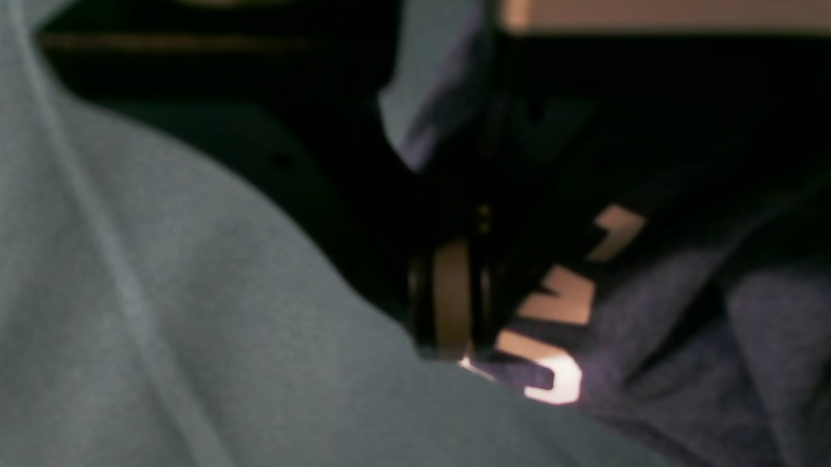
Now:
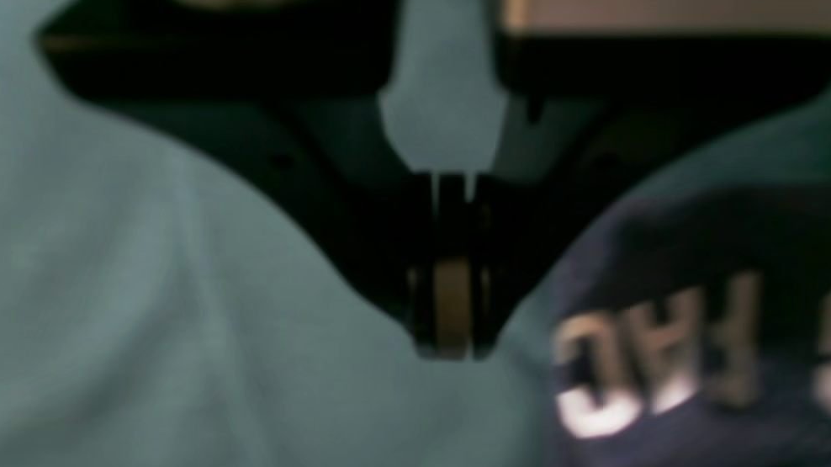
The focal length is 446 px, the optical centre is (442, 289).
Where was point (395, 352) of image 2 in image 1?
hidden
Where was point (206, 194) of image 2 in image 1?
[77, 117]
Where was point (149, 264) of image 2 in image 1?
[14, 224]
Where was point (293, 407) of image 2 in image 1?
[253, 377]
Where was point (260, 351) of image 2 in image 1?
[194, 314]
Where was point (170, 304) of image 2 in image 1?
[53, 273]
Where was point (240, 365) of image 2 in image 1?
[171, 337]
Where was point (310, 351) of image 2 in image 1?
[263, 302]
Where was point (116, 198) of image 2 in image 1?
out of view
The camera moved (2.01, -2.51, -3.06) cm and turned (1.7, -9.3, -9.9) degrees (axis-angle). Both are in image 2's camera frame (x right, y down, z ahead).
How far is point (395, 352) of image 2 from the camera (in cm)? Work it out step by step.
In image 1: hidden, so can't triangulate
Depth ≈ 18.5 cm
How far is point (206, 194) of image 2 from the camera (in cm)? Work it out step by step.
In image 1: (77, 117)
Lens distortion: small
Corrected for the turn = (77, 117) rotated by (-1.7, 9.3, 9.9) degrees = (216, 101)
Shift in y = 101 - 194 = -93 px
Pixels from centre = 101 - 289 = -188 px
Depth = (focal length · move down - pixels from centre · move ahead) / shift = (446 · (-2.51) - (-188) · (-3.06)) / (-93) = (-1119.46 - 575.28) / (-93) = -1694.74 / (-93) = 18.2 cm
